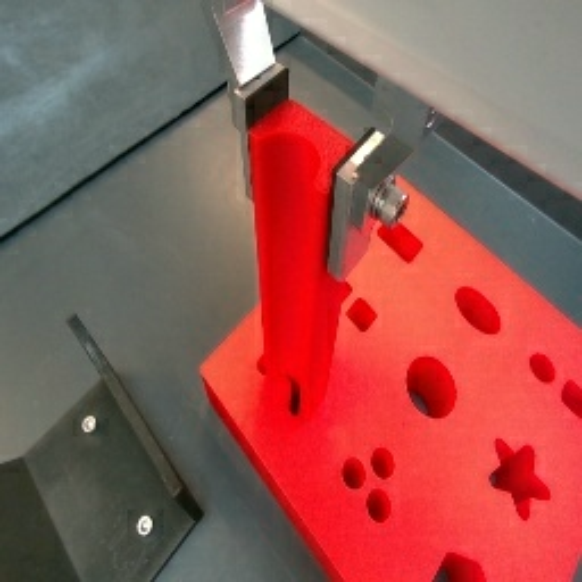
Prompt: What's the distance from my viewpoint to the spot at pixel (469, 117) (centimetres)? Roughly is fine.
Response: 7

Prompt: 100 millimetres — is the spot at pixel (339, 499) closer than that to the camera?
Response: No

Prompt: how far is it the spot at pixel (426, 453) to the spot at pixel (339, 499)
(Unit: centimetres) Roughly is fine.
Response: 6

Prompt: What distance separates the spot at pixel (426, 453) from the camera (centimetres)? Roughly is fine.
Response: 23

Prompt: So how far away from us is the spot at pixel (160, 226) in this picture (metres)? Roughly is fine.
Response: 0.37

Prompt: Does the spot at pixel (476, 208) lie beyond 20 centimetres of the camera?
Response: Yes

